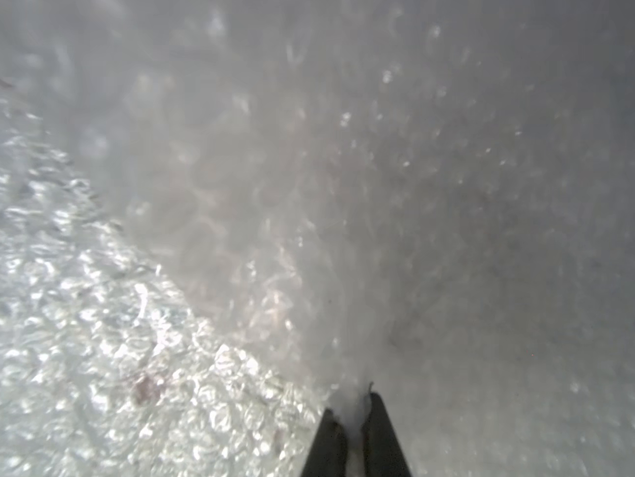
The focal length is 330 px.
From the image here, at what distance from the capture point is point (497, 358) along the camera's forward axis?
0.11 m

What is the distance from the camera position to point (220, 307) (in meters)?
0.11

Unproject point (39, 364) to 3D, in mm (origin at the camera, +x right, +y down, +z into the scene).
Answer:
(-85, 36, 116)

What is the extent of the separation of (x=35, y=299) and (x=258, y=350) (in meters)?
0.07

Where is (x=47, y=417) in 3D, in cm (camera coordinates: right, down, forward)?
(-8.4, 5.3, 11.9)

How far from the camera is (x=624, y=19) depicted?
0.09 m

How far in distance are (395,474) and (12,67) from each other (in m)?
0.14

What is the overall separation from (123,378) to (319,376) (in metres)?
0.06

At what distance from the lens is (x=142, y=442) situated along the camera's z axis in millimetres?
120

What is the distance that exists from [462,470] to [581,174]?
0.356 feet

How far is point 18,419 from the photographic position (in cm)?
12.0

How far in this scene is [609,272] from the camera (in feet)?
0.35

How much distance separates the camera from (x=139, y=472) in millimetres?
122

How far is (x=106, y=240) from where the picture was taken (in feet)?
0.35

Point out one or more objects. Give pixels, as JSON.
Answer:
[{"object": "bubble wrap", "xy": [259, 240]}]
